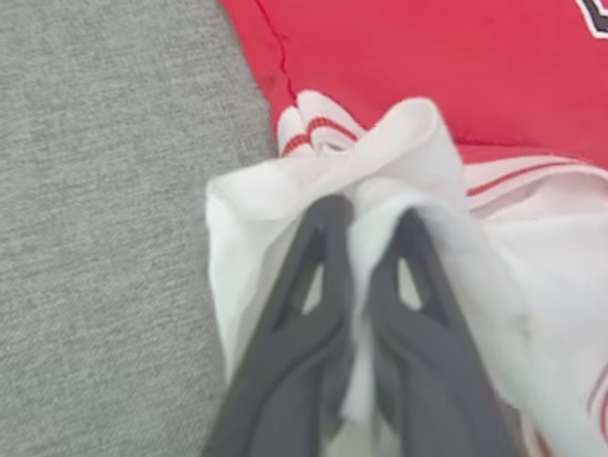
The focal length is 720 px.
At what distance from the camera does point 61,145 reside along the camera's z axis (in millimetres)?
180

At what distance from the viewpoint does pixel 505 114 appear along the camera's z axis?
195mm

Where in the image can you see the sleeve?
[555,243]

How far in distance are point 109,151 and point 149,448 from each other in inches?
2.73

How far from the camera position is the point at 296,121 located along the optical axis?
181 millimetres

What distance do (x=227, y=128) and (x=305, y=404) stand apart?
0.12 m

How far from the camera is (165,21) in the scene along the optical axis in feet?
0.64

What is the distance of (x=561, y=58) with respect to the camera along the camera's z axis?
0.20 m

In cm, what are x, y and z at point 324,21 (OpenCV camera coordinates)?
(0.6, -5.7, 19.8)

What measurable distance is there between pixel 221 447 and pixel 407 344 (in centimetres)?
2.1

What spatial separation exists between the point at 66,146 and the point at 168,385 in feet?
0.20

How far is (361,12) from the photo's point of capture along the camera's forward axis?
0.20m

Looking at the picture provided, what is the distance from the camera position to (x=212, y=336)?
17.1 centimetres

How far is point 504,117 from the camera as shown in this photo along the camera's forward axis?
0.20 m

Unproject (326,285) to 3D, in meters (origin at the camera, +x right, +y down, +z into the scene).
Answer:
(0.003, 0.006, 0.085)
